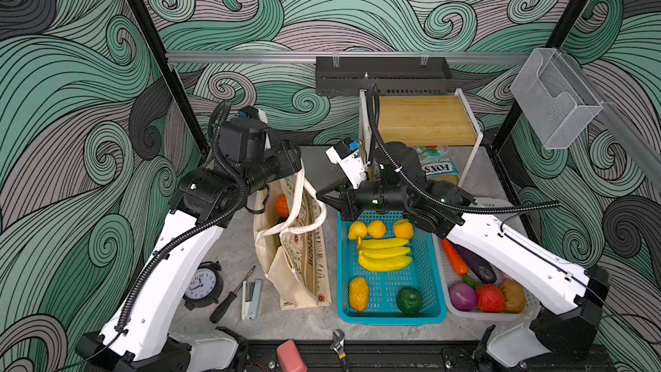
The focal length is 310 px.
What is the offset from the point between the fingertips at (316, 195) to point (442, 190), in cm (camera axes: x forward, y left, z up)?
-15.2, -21.1, 1.9
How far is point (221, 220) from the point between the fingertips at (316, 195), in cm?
26.4
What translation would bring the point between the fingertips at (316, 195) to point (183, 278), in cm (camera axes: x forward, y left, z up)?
-23.5, 16.3, -9.2
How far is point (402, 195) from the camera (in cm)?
52.7
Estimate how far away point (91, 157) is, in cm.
71.1
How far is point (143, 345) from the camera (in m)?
0.37
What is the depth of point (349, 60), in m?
0.96
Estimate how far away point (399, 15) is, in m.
0.89
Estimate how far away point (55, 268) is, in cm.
62.1
